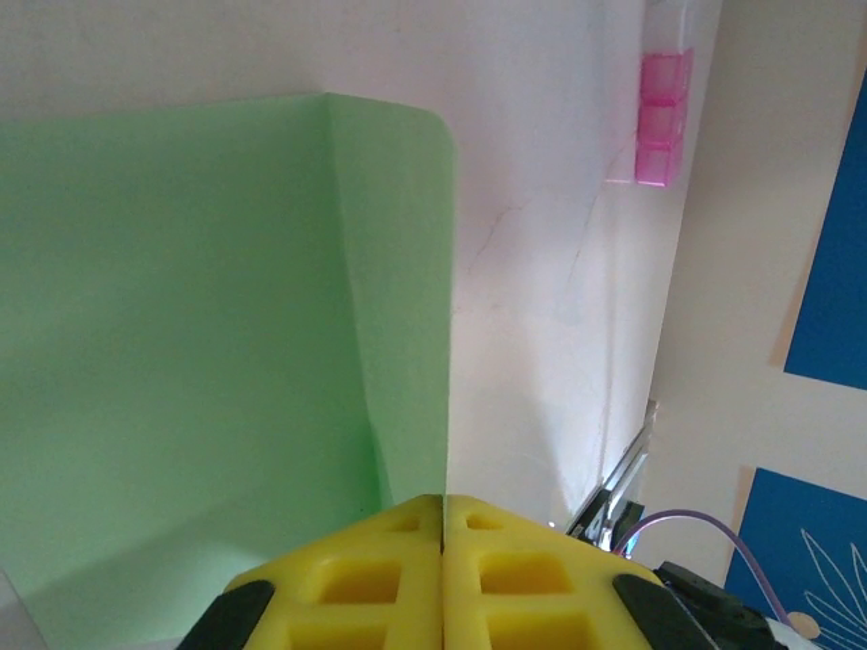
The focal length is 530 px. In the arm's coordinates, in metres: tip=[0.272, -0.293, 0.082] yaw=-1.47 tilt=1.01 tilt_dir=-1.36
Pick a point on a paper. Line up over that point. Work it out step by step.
Paper: at (176, 340)
Where the gripper would land: (213, 422)
Error right in the image: about -0.005 m
Error up in the image: about 0.023 m
Image right, in the arm's axes = (cos(yaw), sin(yaw)) = (cos(-1.47), sin(-1.47)) = (0.101, -0.995)
Image up, in the arm's axes = (-sin(yaw), cos(yaw)) = (0.995, 0.101)
Move = error right * image right + error up * image up = -0.005 * (0.101, -0.995) + 0.023 * (0.995, 0.101) = (0.022, 0.007) m
Goal = tip + move = (0.272, -0.293) + (0.022, 0.007) = (0.294, -0.286) m
Distance to move = sqrt(0.022^2 + 0.007^2) = 0.023 m
Lined up before moving (within 0.02 m)? 0.023 >= 0.02, so no
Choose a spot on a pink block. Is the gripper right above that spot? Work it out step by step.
Pink block: at (664, 115)
Where the gripper would land: (213, 422)
Error right in the image: about 0.342 m
Error up in the image: about 0.070 m
Image right, in the arm's axes = (cos(yaw), sin(yaw)) = (cos(-1.47), sin(-1.47)) = (0.101, -0.995)
Image up, in the arm's axes = (-sin(yaw), cos(yaw)) = (0.995, 0.101)
Move = error right * image right + error up * image up = 0.342 * (0.101, -0.995) + 0.070 * (0.995, 0.101) = (0.104, -0.333) m
Goal = tip + move = (0.272, -0.293) + (0.104, -0.333) = (0.376, -0.626) m
Distance to move = sqrt(0.104^2 + (-0.333)^2) = 0.349 m
Lined up (within 0.02 m)? 0.349 >= 0.02, so no
